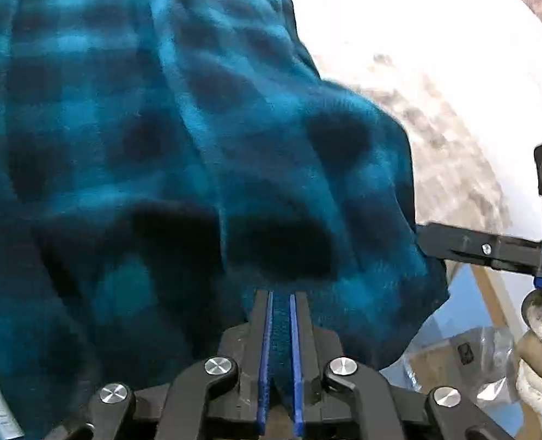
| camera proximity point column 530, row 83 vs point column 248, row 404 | Point column 248, row 404 |
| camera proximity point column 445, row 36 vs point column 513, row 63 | Point column 513, row 63 |
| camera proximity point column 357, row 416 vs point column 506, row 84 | Point column 357, row 416 |
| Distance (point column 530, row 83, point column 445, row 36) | 11.6 in |
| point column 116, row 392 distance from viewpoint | 2.5 in |
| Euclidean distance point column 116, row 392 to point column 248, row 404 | 1.2 in |
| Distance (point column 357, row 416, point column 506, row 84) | 38.5 in |
